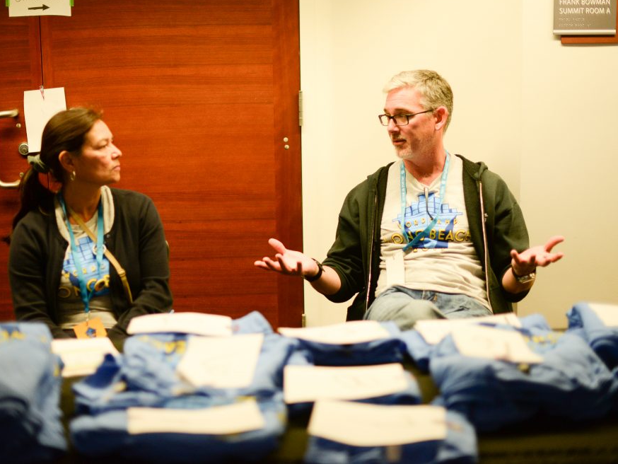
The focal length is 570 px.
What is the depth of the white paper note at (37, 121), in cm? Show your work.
Edge pixels: (38, 89), (38, 152)
Physical size ≈ 29.8 cm
Size in the image = 152 − 89 = 63 px
Distance from the camera = focal length × physical size / size in the image = 570 × 29.8 / 63 = 269.6 cm
